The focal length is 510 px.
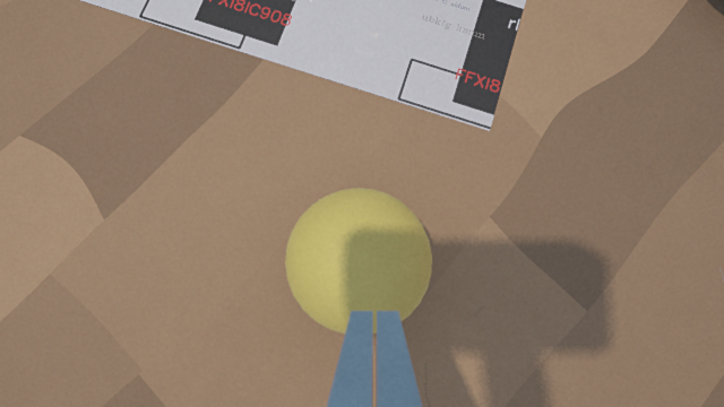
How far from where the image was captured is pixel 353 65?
175 millimetres

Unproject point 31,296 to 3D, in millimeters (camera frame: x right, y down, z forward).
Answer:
(-99, 28, 152)

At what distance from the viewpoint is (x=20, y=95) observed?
6.56 inches

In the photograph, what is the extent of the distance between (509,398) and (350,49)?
0.12m

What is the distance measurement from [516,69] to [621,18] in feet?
0.15

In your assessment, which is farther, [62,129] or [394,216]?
[62,129]

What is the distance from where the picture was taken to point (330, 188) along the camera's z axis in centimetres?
16.5

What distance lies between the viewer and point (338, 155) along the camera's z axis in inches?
6.59

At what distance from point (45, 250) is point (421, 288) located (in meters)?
0.12

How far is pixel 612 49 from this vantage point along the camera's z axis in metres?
0.18

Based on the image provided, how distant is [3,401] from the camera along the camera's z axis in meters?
0.14

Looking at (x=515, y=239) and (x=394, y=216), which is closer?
(x=394, y=216)

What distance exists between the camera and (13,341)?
149 mm

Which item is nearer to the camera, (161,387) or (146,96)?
(161,387)

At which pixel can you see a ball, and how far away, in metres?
(358, 258), 0.120 metres

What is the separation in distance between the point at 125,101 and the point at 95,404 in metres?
0.09

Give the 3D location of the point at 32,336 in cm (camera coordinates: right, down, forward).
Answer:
(-9.7, 3.9, 15.0)

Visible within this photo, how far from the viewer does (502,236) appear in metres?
0.16
